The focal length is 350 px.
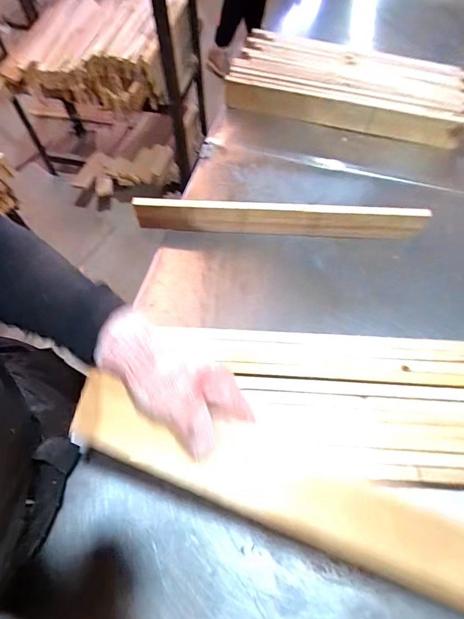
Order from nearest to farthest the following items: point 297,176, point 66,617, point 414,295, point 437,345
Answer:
point 66,617, point 437,345, point 414,295, point 297,176

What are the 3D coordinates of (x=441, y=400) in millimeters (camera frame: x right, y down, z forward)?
(258, 112, 435)

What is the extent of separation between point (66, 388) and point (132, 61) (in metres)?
1.08

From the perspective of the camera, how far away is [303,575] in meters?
0.40

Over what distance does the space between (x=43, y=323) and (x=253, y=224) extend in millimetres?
401

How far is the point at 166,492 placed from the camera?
44.5 cm

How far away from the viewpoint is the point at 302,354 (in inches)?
18.23

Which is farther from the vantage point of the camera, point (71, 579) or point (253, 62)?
point (253, 62)

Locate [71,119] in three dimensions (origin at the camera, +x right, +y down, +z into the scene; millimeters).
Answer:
(-864, -1024, 1904)

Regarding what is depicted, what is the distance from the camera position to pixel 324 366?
45.5cm

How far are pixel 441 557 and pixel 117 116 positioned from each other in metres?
2.03

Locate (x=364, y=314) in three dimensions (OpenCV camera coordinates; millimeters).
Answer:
(209, 8, 558)

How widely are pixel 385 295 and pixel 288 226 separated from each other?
196 millimetres

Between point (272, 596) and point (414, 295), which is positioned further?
point (414, 295)

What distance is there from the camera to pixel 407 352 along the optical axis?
1.520 ft

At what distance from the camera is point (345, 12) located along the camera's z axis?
4.552 feet

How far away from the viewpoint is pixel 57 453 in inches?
14.66

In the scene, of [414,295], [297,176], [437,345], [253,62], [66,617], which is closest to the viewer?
[66,617]

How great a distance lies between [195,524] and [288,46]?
3.254 feet

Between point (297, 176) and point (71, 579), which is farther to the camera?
point (297, 176)

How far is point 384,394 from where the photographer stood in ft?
1.44

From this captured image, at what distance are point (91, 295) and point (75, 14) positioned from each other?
6.113 feet

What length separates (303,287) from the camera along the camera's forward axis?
0.58 meters
